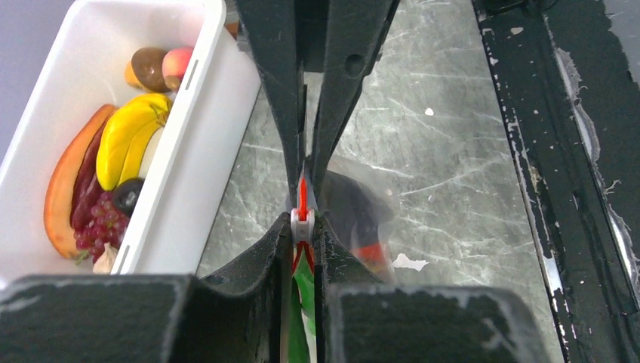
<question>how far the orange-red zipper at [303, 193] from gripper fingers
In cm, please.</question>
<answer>1.4 cm</answer>
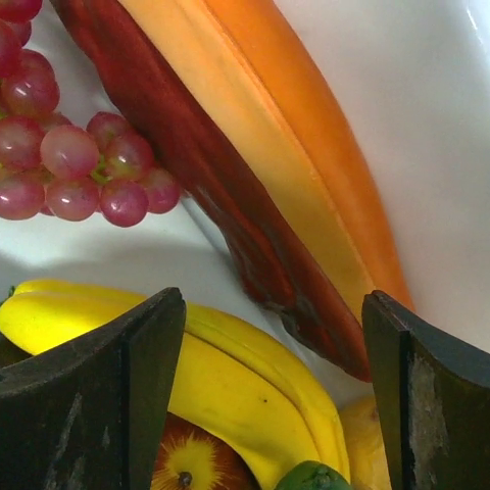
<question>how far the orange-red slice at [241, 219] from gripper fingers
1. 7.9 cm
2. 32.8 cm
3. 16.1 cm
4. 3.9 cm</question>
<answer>4</answer>
